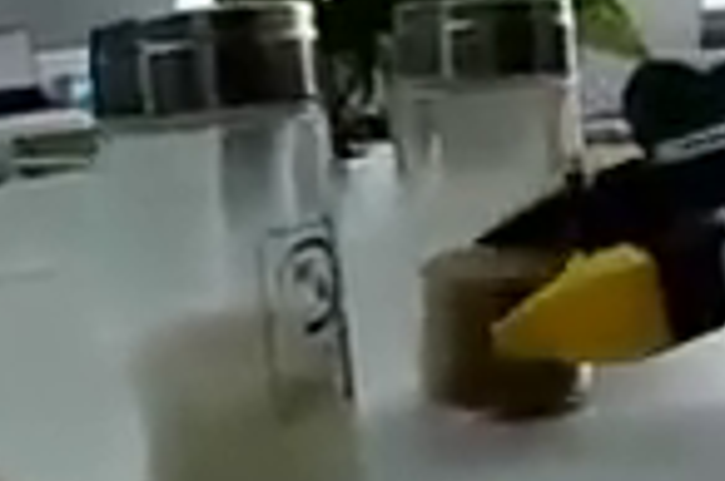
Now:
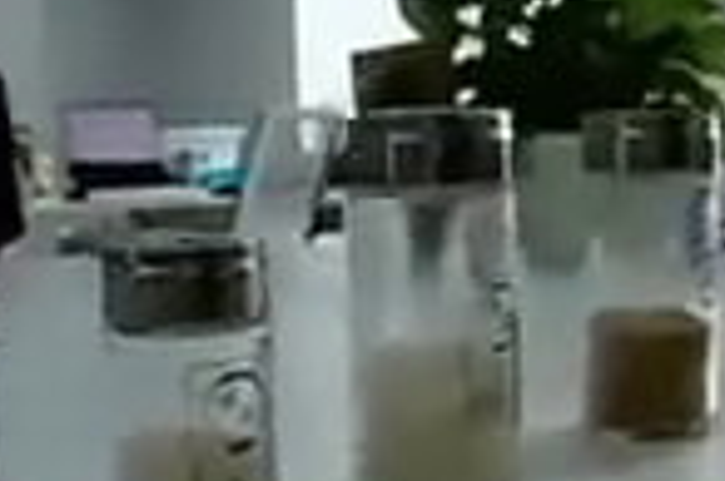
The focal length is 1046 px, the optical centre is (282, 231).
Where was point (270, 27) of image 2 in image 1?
out of view
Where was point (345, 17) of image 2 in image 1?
out of view
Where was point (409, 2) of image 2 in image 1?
out of view
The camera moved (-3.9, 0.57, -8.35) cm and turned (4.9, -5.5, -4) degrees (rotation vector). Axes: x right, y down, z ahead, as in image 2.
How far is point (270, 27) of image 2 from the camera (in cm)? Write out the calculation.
Same point in image 1: out of view, so can't triangulate
Depth ~ 479.0 cm
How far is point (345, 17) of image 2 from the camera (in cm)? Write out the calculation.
Same point in image 1: out of view, so can't triangulate
Depth ~ 431.4 cm
